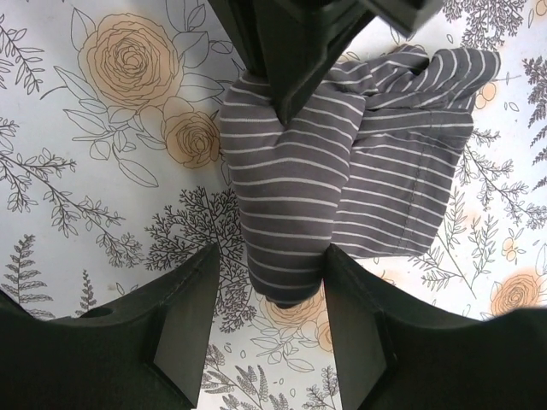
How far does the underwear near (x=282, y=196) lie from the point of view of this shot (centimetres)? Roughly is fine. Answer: It's about 13 centimetres away.
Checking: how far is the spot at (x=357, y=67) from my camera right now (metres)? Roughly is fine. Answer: 0.16 metres.
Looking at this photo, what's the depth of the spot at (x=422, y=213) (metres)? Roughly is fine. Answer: The depth is 0.17 metres.
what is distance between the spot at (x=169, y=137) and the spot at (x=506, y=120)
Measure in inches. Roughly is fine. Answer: It comes to 8 inches.
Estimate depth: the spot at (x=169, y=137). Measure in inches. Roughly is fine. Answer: That's 6 inches.
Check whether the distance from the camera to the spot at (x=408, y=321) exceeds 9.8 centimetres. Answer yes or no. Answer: No
